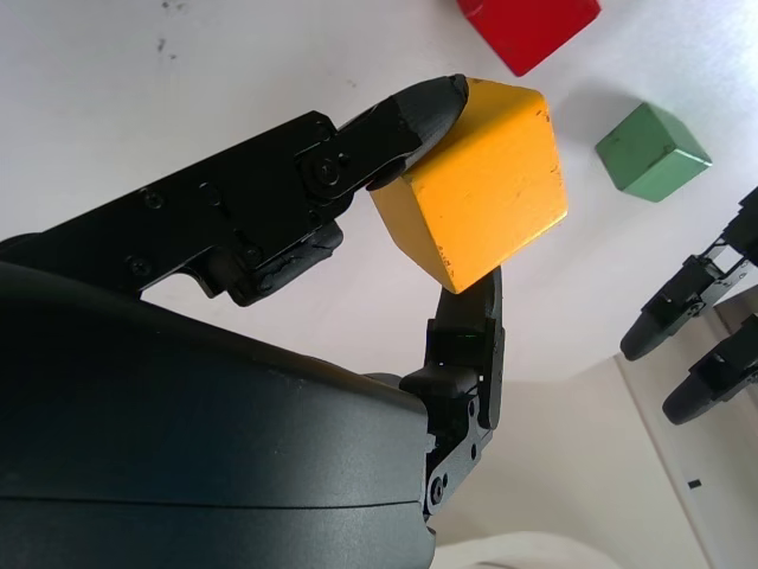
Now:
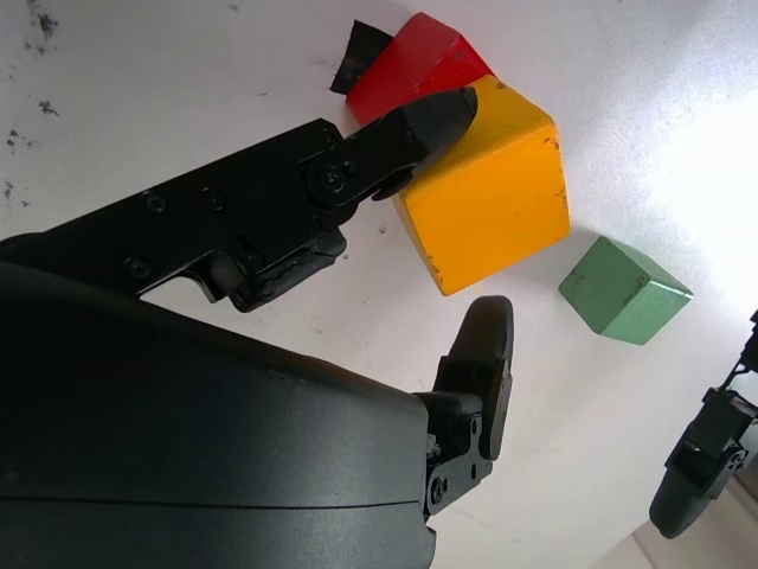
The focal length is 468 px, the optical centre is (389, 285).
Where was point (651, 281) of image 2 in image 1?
[677, 149]
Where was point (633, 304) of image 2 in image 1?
[656, 168]
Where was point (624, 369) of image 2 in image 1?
[639, 221]
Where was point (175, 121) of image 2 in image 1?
out of view
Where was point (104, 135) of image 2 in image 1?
out of view
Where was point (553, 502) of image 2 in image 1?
[555, 325]
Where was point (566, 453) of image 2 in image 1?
[574, 287]
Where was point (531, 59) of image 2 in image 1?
out of view
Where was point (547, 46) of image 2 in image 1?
out of view
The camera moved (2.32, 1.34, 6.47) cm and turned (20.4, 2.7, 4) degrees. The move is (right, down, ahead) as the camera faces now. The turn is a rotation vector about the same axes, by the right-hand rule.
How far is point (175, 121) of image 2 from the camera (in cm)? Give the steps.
In image 1: out of view, so can't triangulate
Estimated depth ≈ 18.8 cm
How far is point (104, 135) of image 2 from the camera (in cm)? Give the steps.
In image 1: out of view, so can't triangulate
Estimated depth ≈ 18.4 cm
